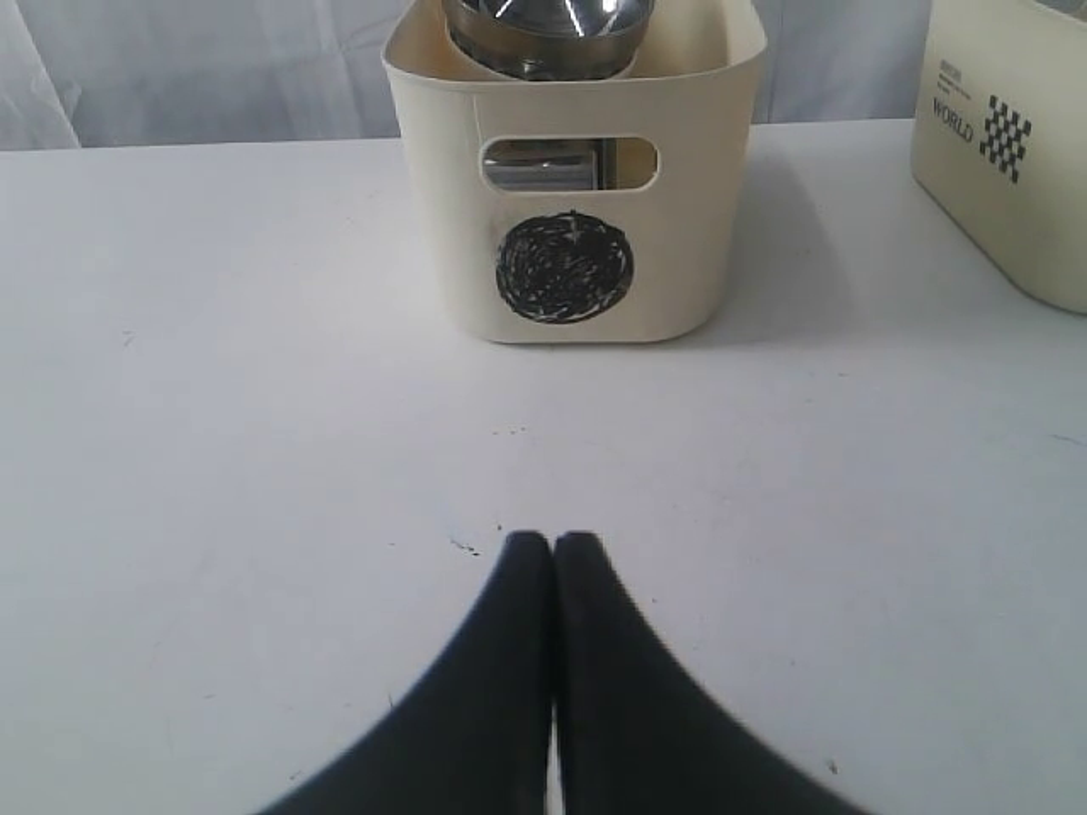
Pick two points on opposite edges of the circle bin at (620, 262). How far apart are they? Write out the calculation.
Real size ≈ 15.7 cm
Edge pixels: (410, 171), (743, 171)
Apparent size = 743 - 410 = 333 px
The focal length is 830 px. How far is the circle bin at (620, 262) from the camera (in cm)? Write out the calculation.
Depth = focal length * real size / apparent size = 830 * 15.7 / 333 = 39.1 cm
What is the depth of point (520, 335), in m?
0.439
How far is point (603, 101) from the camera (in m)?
0.348
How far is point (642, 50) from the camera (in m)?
0.574
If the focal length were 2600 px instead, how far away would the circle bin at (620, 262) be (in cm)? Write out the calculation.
Depth = focal length * real size / apparent size = 2600 * 15.7 / 333 = 122.6 cm
